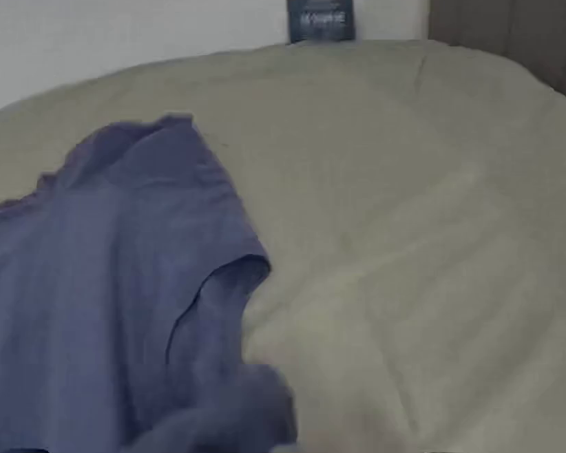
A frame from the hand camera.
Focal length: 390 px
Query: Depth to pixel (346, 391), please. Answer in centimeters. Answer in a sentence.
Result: The camera is separated from pixel (346, 391) by 21.7 centimetres.
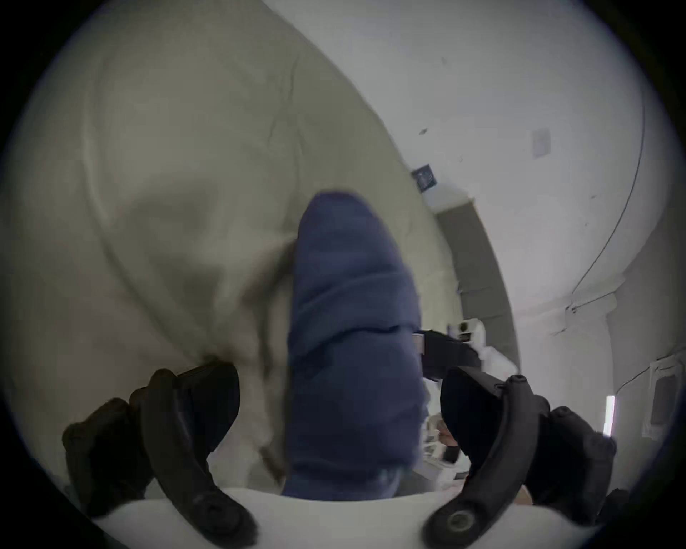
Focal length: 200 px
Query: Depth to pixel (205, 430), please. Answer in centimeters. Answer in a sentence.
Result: The camera is separated from pixel (205, 430) by 5.2 centimetres.
